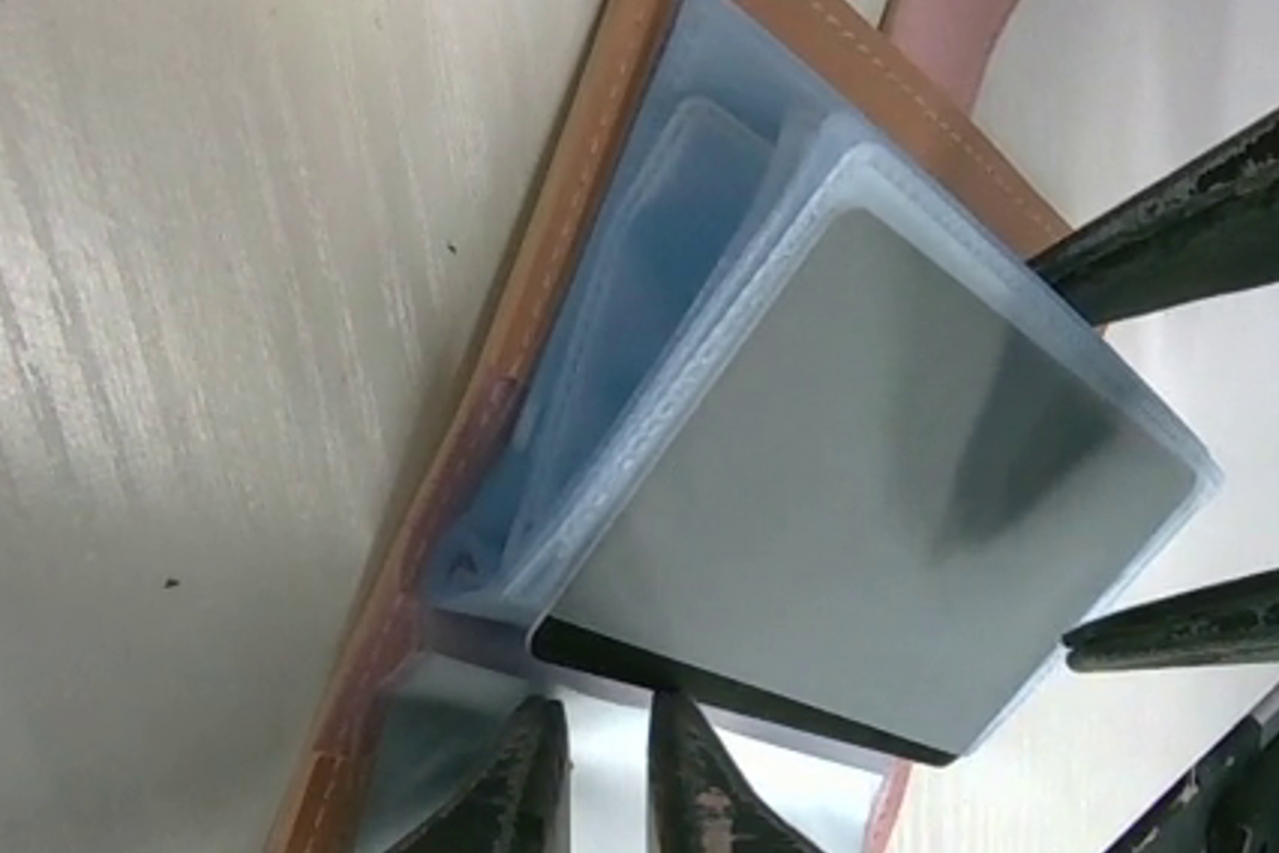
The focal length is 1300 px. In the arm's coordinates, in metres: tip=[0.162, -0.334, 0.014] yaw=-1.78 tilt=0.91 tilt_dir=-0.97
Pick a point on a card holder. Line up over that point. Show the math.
Card holder: at (526, 346)
Going straight down, the gripper lands at: (553, 702)
Error right in the picture ≈ -0.005 m
Error up in the picture ≈ 0.043 m
Picture right, in the arm's axes = (cos(yaw), sin(yaw)) = (cos(-1.78), sin(-1.78)) = (-0.208, -0.978)
Picture up, in the arm's axes = (-sin(yaw), cos(yaw)) = (0.978, -0.208)
Move = error right × picture right + error up × picture up = -0.005 × (-0.208, -0.978) + 0.043 × (0.978, -0.208) = (0.043, -0.004) m
Goal = tip + move = (0.162, -0.334) + (0.043, -0.004) = (0.205, -0.338) m
Distance to move = √(0.043² + (-0.004)²) = 0.043 m
Lined up before moving (within 0.02 m)? 0.043 ≥ 0.02, so no
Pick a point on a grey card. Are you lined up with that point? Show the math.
Grey card: at (860, 485)
Going straight down, the gripper lands at: (553, 702)
Error right in the picture ≈ 0.021 m
Error up in the picture ≈ 0.028 m
Picture right, in the arm's axes = (cos(yaw), sin(yaw)) = (cos(-1.78), sin(-1.78)) = (-0.208, -0.978)
Picture up, in the arm's axes = (-sin(yaw), cos(yaw)) = (0.978, -0.208)
Move = error right × picture right + error up × picture up = 0.021 × (-0.208, -0.978) + 0.028 × (0.978, -0.208) = (0.023, -0.026) m
Goal = tip + move = (0.162, -0.334) + (0.023, -0.026) = (0.185, -0.360) m
Distance to move = √(0.023² + (-0.026)²) = 0.035 m
Lined up (within 0.02 m)? 0.035 ≥ 0.02, so no
